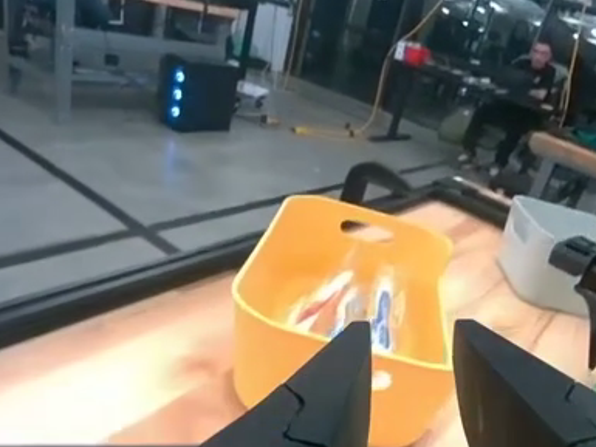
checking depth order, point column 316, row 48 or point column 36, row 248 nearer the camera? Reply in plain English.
Point column 36, row 248 is closest.
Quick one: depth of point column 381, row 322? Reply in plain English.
That's 0.38 m.
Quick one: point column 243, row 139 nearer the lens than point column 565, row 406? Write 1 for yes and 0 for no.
0
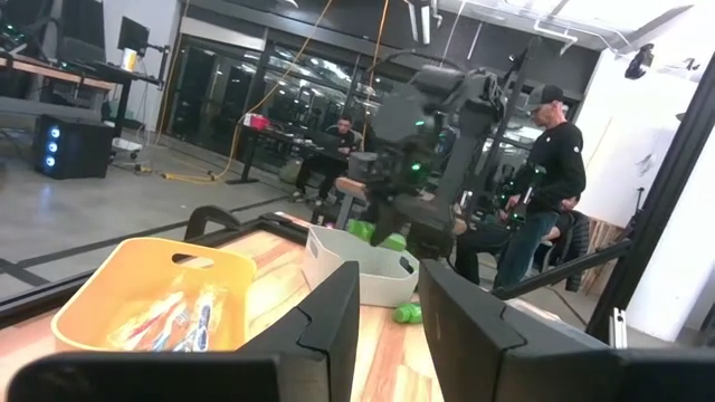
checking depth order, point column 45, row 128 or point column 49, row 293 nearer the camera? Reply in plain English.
Point column 49, row 293 is closest.
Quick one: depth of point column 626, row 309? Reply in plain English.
That's 0.72 m.
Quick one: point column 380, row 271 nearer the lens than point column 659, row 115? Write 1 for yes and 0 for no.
1
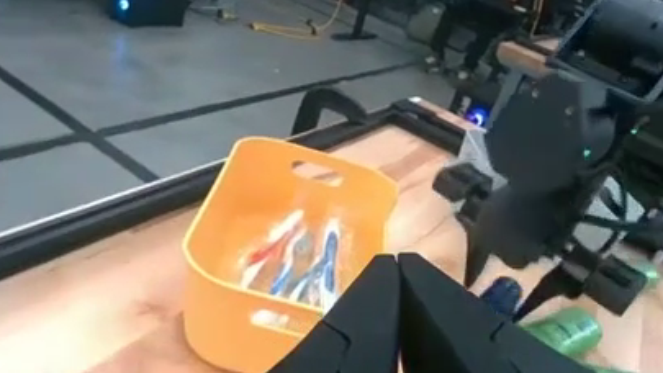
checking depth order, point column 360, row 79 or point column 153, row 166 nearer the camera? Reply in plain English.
Point column 153, row 166 is closest.
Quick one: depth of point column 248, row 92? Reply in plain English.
That's 3.25 m.
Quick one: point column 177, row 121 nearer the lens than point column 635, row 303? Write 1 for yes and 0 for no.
0
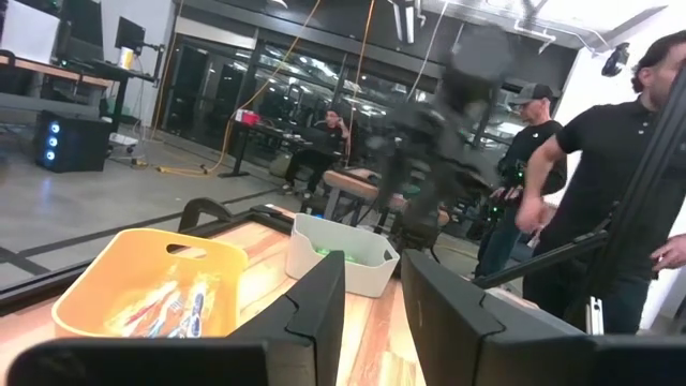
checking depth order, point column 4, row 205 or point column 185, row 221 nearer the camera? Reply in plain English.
Point column 185, row 221 is closest.
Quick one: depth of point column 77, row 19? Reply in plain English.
That's 3.46 m.
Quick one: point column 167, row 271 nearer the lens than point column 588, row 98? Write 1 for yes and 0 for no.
1
